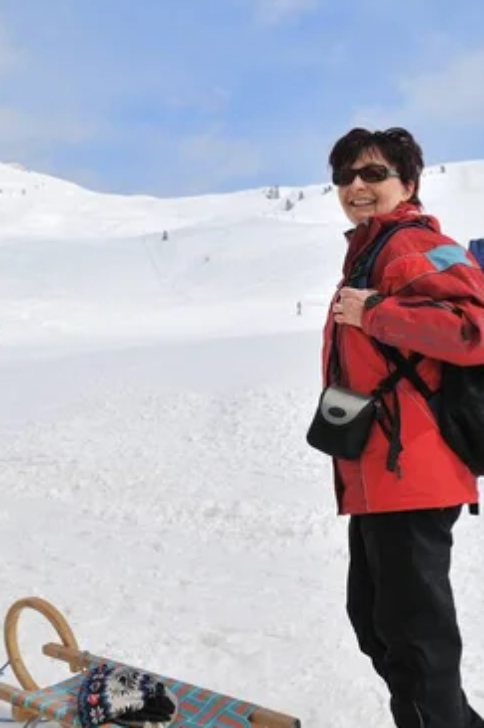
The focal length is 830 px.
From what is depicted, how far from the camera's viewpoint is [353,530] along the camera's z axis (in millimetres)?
3520

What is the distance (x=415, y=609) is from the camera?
10.3 ft

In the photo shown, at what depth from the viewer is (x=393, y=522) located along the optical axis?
3177 millimetres

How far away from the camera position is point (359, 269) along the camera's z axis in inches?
130

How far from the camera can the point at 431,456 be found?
311cm

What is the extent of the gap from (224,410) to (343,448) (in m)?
10.7

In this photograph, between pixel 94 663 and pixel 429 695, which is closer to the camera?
pixel 429 695

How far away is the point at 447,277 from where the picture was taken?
2.99 m

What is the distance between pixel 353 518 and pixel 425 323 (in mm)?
976

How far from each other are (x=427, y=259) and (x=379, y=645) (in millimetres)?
1598

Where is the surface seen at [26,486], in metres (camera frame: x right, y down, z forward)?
(-2.62, 1.48, 10.25)

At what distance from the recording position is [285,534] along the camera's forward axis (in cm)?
831

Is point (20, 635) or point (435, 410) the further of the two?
point (20, 635)

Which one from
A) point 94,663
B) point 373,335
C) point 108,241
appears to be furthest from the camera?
point 108,241

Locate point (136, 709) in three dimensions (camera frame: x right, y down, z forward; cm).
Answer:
(-45, 146, 362)

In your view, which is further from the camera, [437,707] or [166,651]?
[166,651]

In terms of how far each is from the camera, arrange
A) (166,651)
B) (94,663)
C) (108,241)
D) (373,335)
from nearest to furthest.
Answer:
(373,335) < (94,663) < (166,651) < (108,241)

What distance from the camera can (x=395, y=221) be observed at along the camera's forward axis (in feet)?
10.7

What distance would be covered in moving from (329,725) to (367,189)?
286cm

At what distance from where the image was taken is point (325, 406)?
320 cm

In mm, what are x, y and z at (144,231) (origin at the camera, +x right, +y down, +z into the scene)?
(-8637, -11761, 73310)

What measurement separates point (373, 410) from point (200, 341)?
2423 cm

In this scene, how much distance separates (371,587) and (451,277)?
1354mm
